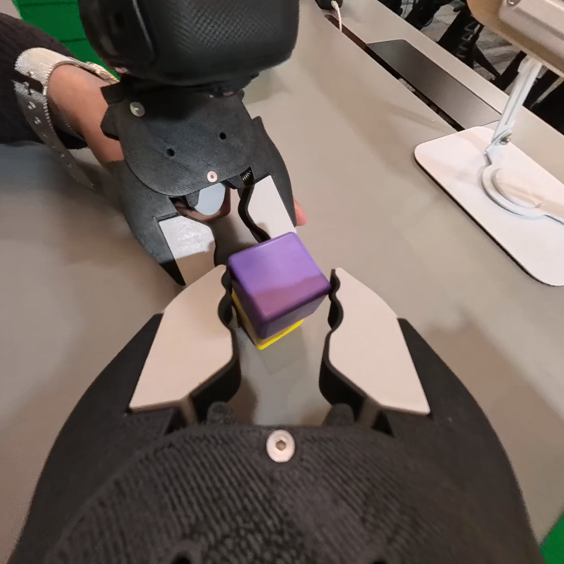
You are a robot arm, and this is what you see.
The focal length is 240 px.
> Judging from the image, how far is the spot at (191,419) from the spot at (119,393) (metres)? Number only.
0.021
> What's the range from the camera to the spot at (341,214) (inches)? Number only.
10.0
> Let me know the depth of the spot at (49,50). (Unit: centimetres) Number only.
15.2
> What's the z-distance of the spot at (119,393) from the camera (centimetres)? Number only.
6.4
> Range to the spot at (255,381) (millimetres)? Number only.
175
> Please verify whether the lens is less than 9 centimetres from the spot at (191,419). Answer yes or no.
yes
